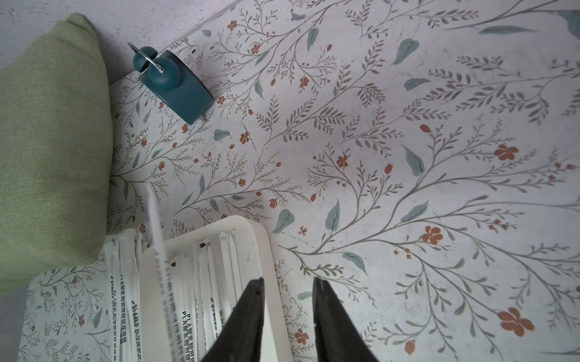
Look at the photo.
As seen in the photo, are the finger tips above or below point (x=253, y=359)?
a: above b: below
a: above
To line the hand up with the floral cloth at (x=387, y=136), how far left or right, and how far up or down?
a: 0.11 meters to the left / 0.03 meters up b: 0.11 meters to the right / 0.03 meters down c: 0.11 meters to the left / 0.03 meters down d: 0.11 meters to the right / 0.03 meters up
d: 0.11 meters to the right / 0.03 meters up
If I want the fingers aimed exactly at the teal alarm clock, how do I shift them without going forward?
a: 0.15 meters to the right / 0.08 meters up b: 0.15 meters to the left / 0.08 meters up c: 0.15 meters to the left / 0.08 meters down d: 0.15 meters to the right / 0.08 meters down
b: 0.15 meters to the left / 0.08 meters up
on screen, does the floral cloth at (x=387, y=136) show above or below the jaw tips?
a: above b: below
a: above
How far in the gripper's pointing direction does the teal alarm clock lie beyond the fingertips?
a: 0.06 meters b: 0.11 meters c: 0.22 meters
c: 0.22 meters
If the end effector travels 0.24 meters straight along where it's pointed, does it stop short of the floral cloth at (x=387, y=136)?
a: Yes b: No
b: No
